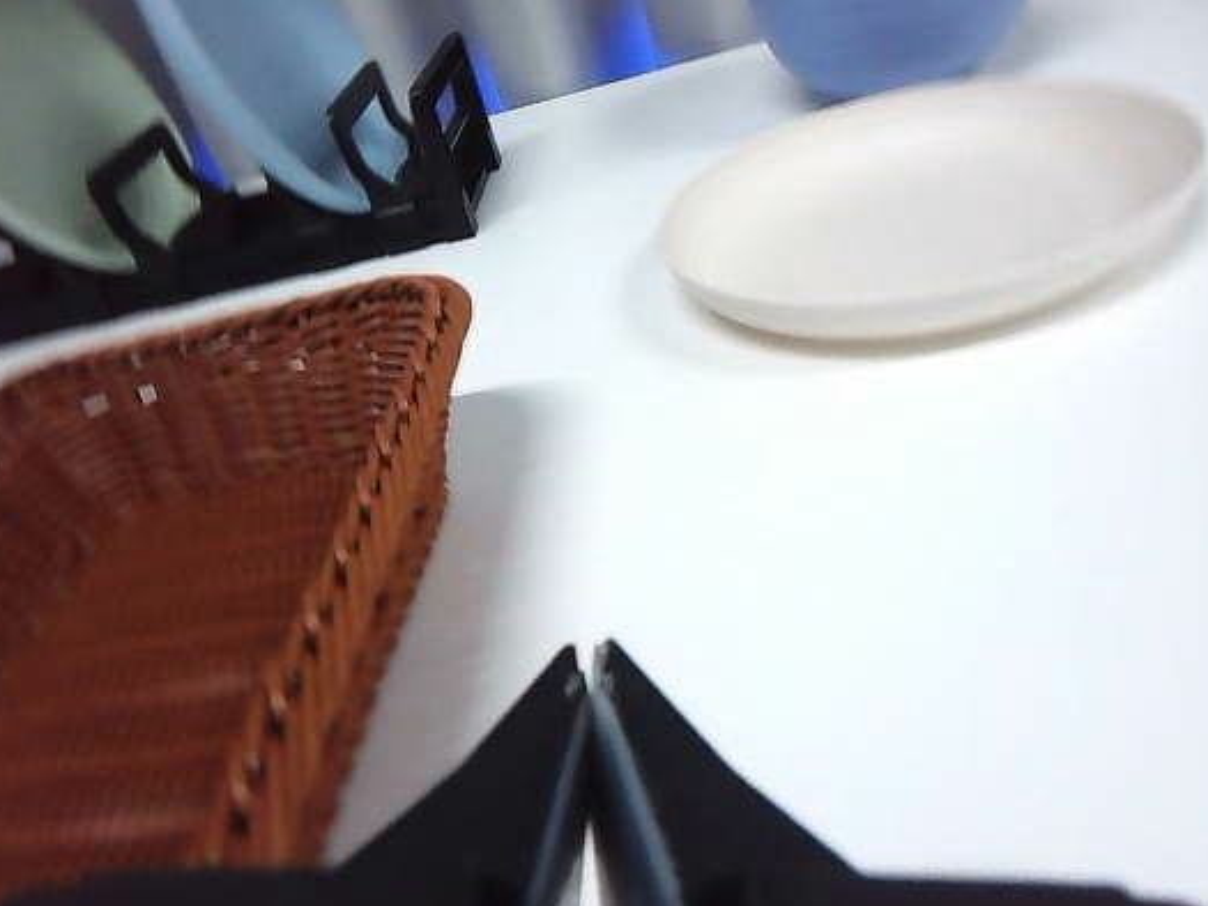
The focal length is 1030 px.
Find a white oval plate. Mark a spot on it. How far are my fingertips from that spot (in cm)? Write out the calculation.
Where the fingertips would meet: pixel (599, 722), depth ≈ 12.3 cm
White oval plate: pixel (939, 205), depth ≈ 43.6 cm
Forward = object depth - fingertip depth = 43.6 - 12.3 = 31.3 cm
Right of the fingertips ≈ 14.5 cm
Down from the fingertips ≈ -14.2 cm
Total distance = sqrt(forward^2 + right^2 + down^2) = sqrt(31.3^2 + 14.5^2 + (-14.2)^2) = 37.3 cm
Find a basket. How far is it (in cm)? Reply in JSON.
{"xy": [116, 592], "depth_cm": 36.4}
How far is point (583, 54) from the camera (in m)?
0.760
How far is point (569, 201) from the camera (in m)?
0.581
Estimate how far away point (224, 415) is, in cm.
38.9
